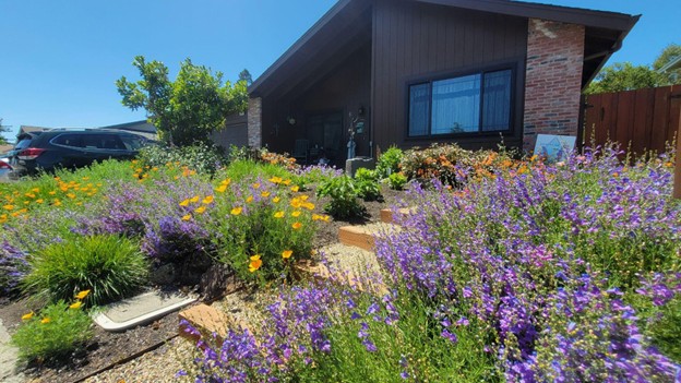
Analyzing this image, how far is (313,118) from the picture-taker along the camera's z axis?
12.6 m

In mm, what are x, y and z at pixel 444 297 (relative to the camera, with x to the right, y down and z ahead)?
(402, 409, 1291)

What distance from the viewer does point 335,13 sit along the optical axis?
8.56 metres

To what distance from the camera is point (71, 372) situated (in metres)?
1.86

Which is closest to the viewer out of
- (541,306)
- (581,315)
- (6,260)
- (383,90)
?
(581,315)

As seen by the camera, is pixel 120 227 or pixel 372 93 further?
pixel 372 93

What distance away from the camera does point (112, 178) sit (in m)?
5.14

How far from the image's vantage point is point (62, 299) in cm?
231

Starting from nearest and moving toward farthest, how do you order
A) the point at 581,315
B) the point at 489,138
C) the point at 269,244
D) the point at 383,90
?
the point at 581,315, the point at 269,244, the point at 489,138, the point at 383,90

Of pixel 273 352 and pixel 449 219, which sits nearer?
pixel 273 352

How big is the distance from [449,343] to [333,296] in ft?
1.68

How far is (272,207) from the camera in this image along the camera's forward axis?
2.69 m

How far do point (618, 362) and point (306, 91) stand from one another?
12.5 m

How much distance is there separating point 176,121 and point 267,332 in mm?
9740

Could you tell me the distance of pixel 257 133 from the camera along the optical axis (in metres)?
11.7

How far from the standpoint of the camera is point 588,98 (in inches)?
247

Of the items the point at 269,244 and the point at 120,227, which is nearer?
the point at 269,244

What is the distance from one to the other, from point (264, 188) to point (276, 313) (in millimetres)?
1850

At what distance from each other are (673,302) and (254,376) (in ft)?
4.36

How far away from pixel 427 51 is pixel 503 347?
7801 mm

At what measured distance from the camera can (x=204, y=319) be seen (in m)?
1.94

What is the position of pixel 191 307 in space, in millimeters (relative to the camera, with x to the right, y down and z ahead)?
(-1054, 819, 2367)

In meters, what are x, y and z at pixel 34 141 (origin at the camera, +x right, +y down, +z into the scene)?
(-7.22, -1.18, 7.89)
